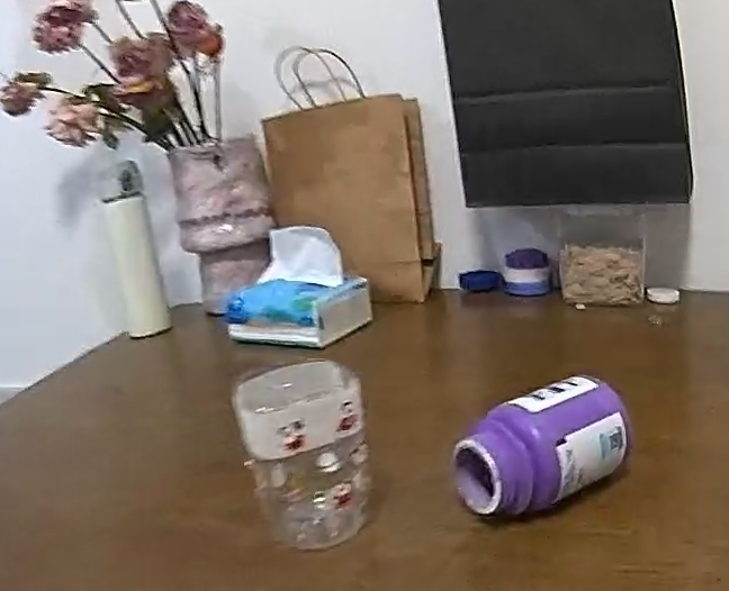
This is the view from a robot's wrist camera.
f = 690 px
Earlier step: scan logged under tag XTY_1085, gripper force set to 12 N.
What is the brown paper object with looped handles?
Bag
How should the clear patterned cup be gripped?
Grip it gently around its sides and keep it upright, in case it is fragile.
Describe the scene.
A brown tabletop holds a clear patterned cup and an open purple bottle lying on its side. Behind them are a pack of tissues, a vase of pinkish flowers, a pale cylindrical bottle and a brown paper bag. A dark panel and a few small containers are at the back against a white wall.
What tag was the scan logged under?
XTY_1085
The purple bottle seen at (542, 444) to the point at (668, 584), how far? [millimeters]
99 mm
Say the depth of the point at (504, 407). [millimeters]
370 mm
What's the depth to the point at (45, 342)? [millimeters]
1230 mm
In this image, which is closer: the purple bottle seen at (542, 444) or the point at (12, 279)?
the purple bottle seen at (542, 444)
